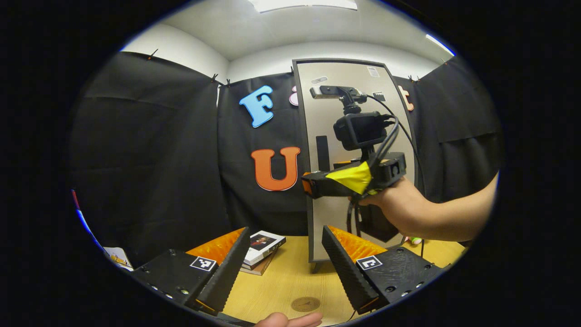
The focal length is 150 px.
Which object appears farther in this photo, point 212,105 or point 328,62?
point 212,105

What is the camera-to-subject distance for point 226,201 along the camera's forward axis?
2.939ft

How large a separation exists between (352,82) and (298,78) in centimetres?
17.3

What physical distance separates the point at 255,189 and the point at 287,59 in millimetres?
1442

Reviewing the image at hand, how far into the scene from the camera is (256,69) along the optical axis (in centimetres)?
116.0

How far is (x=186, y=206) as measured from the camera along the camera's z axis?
63.8 centimetres

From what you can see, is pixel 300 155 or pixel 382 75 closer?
pixel 382 75

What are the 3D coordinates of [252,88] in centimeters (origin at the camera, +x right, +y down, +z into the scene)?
(-27.4, -64.3, 91.5)

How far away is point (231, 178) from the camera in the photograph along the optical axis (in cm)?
89.8

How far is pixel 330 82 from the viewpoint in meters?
0.38

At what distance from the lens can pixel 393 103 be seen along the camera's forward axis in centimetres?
34.5

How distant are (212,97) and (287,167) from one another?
77.1 centimetres

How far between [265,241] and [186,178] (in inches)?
22.45

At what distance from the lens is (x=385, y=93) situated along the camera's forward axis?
349mm

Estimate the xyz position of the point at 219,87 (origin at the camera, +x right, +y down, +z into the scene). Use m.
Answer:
(-0.566, -0.700, 0.913)

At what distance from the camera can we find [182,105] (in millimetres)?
620

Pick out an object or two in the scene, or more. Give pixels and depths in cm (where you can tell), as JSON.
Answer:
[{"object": "round coaster", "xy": [305, 304]}, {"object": "door", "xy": [313, 218], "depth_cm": 39.2}, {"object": "stacked books", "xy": [263, 245], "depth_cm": 53.5}, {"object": "handle", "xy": [322, 152], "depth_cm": 37.9}]

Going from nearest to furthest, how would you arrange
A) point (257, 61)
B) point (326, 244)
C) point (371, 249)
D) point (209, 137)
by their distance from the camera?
point (371, 249), point (326, 244), point (209, 137), point (257, 61)
